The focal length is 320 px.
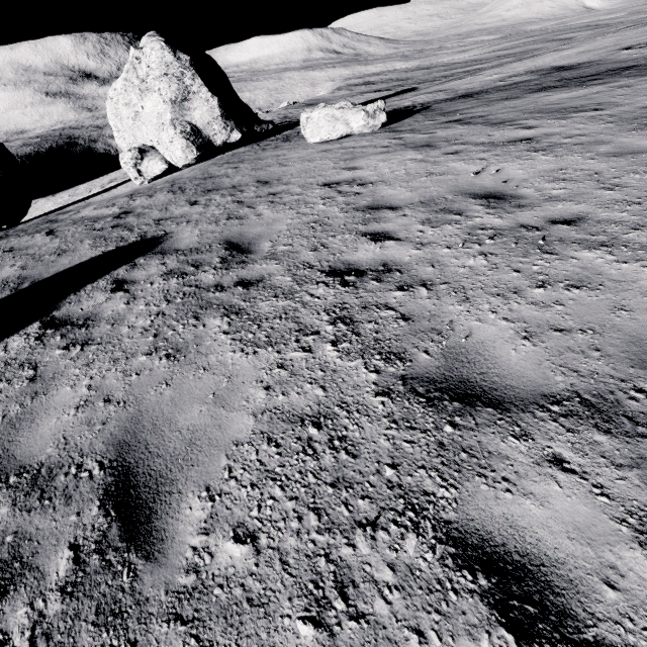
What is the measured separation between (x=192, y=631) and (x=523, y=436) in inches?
85.4

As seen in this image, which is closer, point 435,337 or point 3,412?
point 435,337

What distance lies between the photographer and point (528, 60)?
67.3 feet

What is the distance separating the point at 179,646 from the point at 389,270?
3594 millimetres

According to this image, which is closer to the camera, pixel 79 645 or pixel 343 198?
pixel 79 645

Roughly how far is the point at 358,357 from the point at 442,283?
1.37 meters

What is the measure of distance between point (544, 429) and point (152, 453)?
2.83 metres

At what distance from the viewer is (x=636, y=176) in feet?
14.9

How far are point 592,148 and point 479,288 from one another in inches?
189

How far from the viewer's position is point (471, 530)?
1.75 m

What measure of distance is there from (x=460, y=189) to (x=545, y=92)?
344 inches

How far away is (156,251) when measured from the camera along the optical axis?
6129mm

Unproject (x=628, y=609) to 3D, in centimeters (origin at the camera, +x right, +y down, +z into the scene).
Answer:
(133, 125, 141)

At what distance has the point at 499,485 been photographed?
1.89 metres

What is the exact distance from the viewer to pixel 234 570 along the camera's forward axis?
182cm

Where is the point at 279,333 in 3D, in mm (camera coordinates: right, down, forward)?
(-466, 102, 3430)

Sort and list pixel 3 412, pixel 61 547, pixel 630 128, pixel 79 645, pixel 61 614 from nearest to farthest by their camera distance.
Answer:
pixel 79 645
pixel 61 614
pixel 61 547
pixel 3 412
pixel 630 128

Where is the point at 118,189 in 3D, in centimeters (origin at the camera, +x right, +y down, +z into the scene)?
(-1230, -805, 1944)

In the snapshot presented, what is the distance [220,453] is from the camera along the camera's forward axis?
2.43 m

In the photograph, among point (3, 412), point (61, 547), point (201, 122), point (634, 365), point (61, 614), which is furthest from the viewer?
point (201, 122)

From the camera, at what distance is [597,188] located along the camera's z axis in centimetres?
451

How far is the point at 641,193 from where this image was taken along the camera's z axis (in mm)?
4156

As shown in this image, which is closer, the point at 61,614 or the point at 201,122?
the point at 61,614
